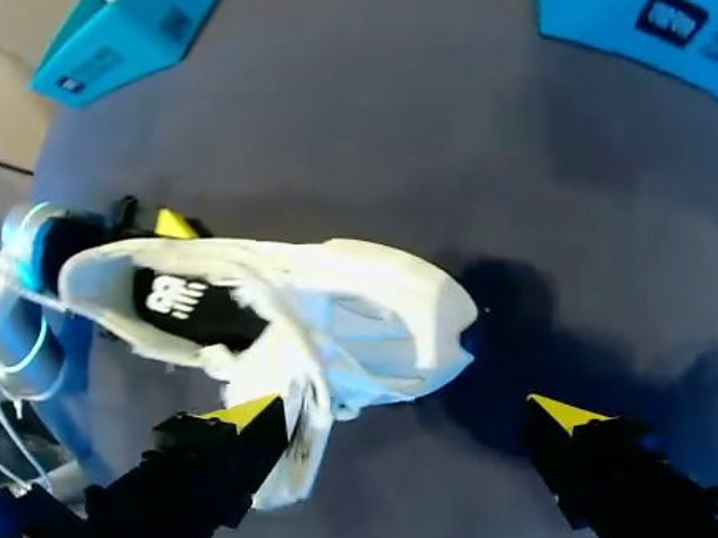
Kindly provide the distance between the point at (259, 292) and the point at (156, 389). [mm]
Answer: 245 mm
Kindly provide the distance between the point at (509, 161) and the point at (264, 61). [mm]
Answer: 255 mm
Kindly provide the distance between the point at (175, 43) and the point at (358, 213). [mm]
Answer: 346 mm
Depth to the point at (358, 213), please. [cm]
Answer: 24.2 cm
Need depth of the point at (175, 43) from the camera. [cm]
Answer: 30.3 cm
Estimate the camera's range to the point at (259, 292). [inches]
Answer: 6.3 in
